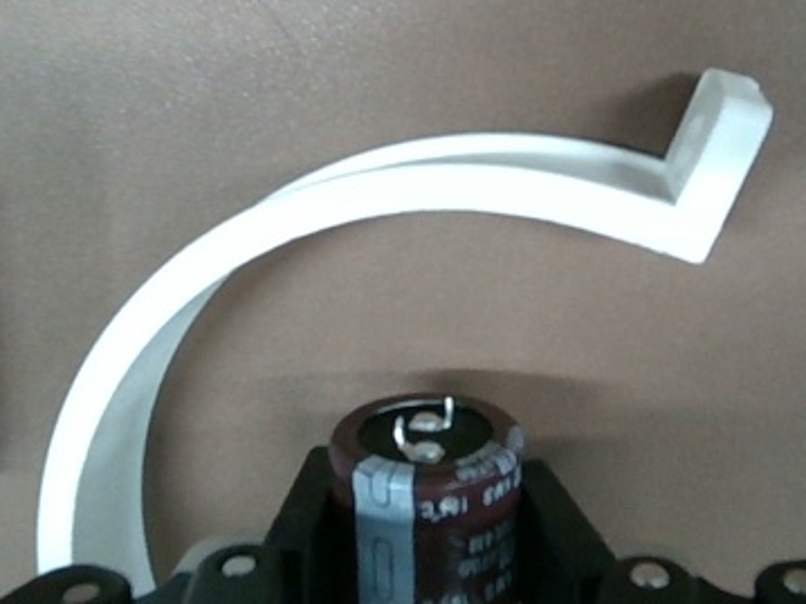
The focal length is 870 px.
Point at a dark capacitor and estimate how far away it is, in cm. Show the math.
Position in the image: (429, 540)
Edges: (353, 561), (515, 561)
Size in pixels = 515 - 353 = 162 px
Physical size ≈ 2.5 cm
Distance = focal length × physical size / size in pixels = 870 × 2.5 / 162 = 13.4 cm
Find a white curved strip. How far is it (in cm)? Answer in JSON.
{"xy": [414, 189], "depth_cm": 13.2}
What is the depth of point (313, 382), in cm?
16.8
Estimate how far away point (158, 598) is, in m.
0.12
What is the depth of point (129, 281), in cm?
16.8
